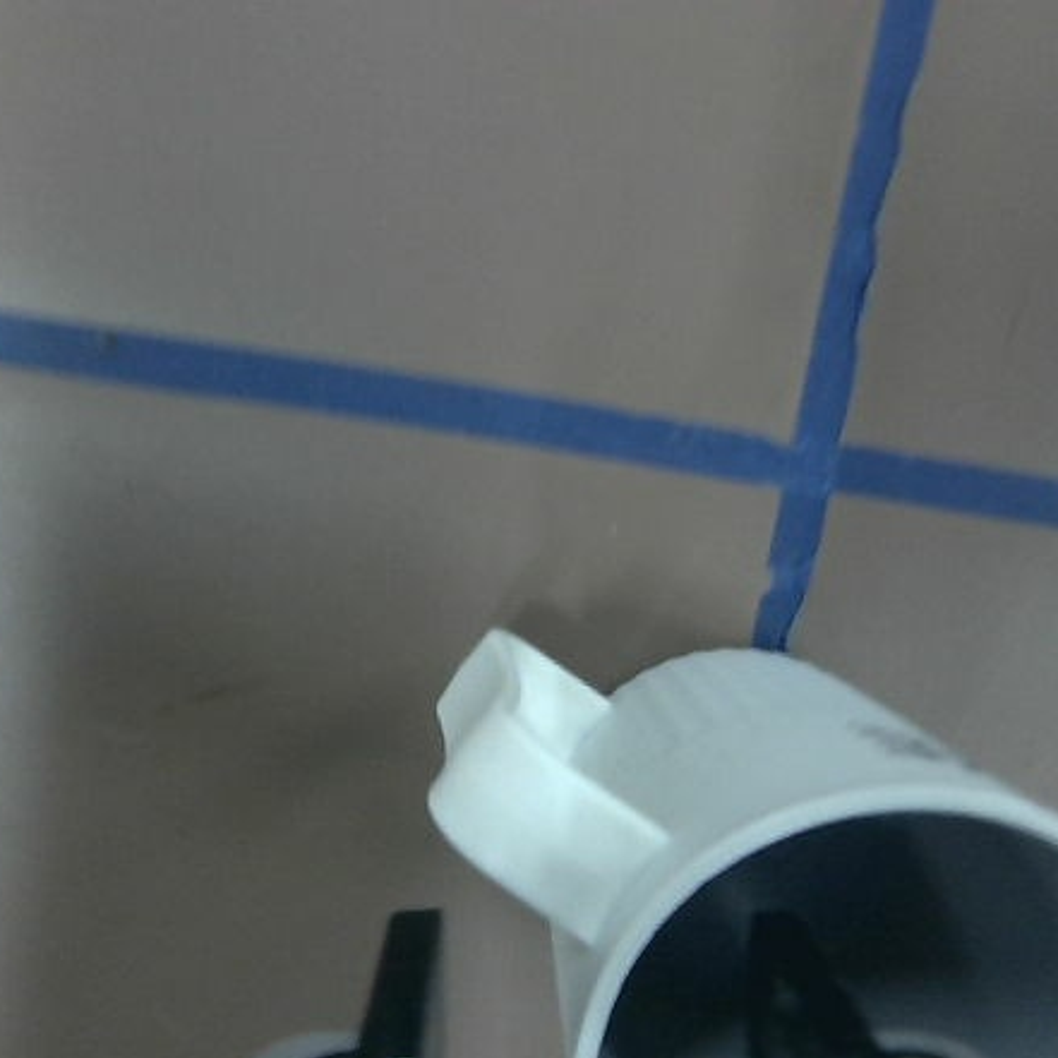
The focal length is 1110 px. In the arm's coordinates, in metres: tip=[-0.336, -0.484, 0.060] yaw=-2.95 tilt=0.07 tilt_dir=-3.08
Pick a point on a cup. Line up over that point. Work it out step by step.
Cup: at (864, 795)
Where the gripper would land: (594, 979)
Offset right in the image ≈ 0.033 m
Offset up in the image ≈ 0.032 m
Image right, in the arm's axes = (cos(yaw), sin(yaw)) = (cos(-2.95), sin(-2.95)) = (-0.982, -0.190)
Image up, in the arm's axes = (-sin(yaw), cos(yaw)) = (0.190, -0.982)
Move = offset right * image right + offset up * image up = 0.033 * (-0.982, -0.190) + 0.032 * (0.190, -0.982) = (-0.026, -0.038) m
New position = tip + move = (-0.336, -0.484) + (-0.026, -0.038) = (-0.362, -0.522) m
Length of the move = sqrt((-0.026)^2 + (-0.038)^2) = 0.046 m
Lined up already (within 0.02 m)? 0.046 >= 0.02, so no
